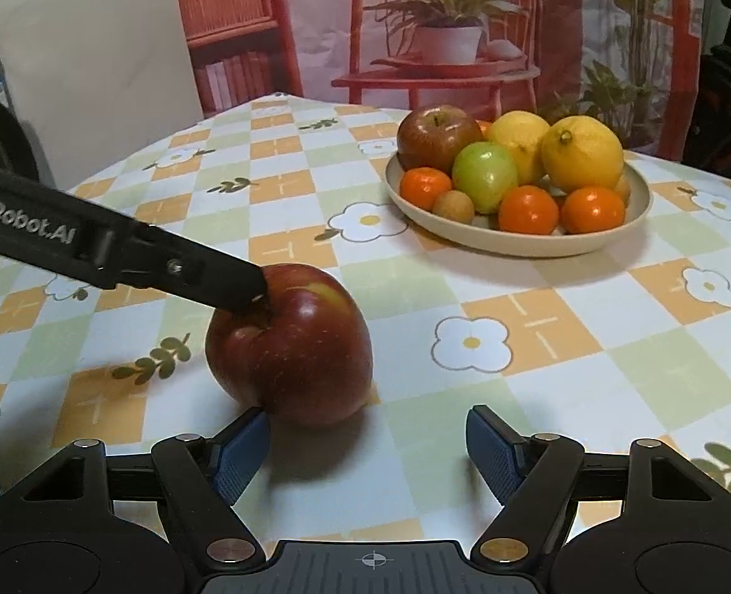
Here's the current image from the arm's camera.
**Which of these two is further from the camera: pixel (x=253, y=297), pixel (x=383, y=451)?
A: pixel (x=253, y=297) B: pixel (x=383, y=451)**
B

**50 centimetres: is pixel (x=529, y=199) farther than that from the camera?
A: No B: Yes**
A

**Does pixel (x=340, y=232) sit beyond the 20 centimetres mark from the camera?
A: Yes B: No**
A

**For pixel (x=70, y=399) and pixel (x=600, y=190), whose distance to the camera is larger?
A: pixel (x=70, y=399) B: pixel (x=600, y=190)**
B

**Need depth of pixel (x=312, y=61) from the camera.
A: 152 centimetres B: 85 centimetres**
B

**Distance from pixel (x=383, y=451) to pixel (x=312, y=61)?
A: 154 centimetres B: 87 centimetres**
B

